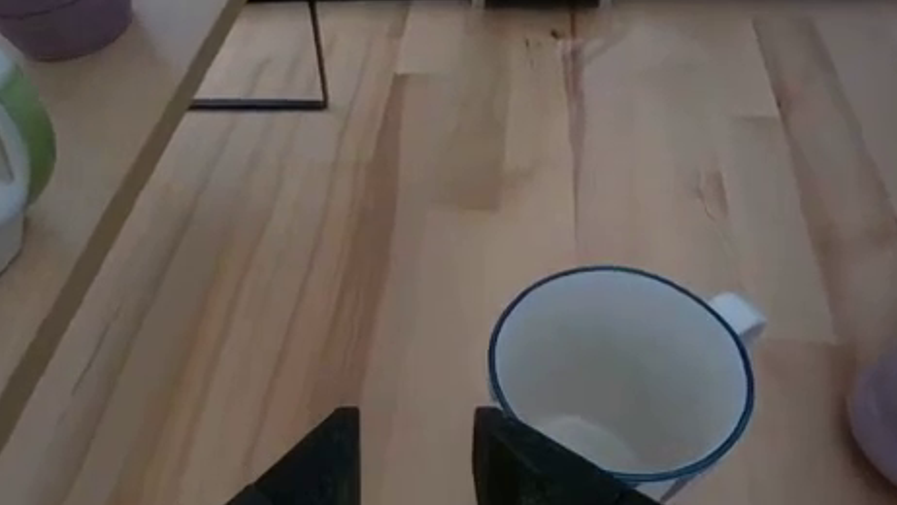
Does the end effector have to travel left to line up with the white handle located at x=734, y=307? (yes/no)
No.

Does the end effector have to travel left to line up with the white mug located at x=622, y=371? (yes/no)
No.

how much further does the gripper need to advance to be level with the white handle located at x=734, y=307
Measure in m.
0.128m ahead.

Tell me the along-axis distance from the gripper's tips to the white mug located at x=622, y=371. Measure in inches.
About 5.6in along the axis.

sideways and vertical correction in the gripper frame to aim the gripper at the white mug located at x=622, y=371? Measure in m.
It's 0.094m right and 0.049m down.

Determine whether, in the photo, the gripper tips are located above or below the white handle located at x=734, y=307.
In the photo, the gripper tips are below the white handle located at x=734, y=307.

